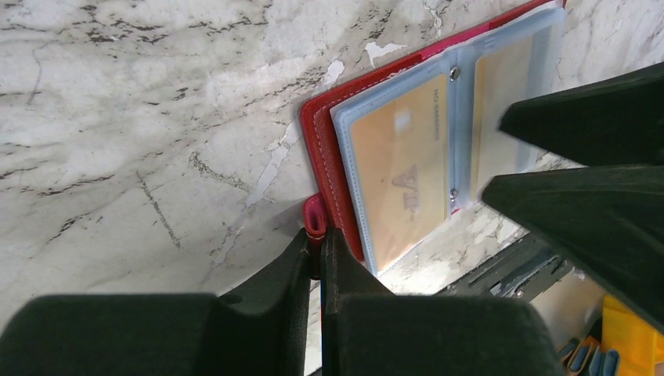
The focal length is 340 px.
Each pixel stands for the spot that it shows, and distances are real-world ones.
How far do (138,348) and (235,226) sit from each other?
10.1 cm

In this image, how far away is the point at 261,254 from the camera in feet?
0.465

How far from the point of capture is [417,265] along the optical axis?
8.57 inches

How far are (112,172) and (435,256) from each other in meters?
0.189

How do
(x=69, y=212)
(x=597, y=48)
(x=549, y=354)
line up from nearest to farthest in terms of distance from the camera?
(x=549, y=354)
(x=69, y=212)
(x=597, y=48)

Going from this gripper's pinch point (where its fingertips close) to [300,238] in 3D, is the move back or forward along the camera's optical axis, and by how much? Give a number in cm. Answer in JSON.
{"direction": "back", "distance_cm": 2.3}

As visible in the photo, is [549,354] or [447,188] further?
[447,188]

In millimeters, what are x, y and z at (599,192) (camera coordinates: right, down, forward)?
(82, 0, 105)

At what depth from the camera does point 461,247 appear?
240 millimetres

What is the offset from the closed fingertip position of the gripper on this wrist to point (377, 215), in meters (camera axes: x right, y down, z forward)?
(0.027, -0.008, 0.008)

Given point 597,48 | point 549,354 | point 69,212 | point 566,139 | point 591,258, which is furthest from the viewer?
point 597,48

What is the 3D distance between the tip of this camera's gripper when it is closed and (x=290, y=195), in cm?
2.4

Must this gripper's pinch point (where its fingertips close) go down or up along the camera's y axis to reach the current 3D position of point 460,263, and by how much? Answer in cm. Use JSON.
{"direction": "down", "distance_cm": 3.4}

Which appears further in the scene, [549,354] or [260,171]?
[260,171]

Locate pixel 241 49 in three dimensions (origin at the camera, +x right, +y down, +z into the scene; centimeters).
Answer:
(-2.9, -4.4, 10.3)

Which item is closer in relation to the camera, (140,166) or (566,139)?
(140,166)

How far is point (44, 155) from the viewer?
0.287ft

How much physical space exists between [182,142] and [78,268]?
50 millimetres

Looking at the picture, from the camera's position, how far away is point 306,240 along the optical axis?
12.5 centimetres

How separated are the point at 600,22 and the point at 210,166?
25.3cm

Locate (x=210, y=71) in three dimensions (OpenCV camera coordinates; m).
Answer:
(-0.037, -0.036, 0.101)

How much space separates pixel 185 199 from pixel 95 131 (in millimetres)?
33

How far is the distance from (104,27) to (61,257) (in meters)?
0.067

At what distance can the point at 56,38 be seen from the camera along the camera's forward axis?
0.079 meters

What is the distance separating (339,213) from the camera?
14.8 centimetres

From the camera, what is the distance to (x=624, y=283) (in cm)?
11.8

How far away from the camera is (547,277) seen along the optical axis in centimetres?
38.3
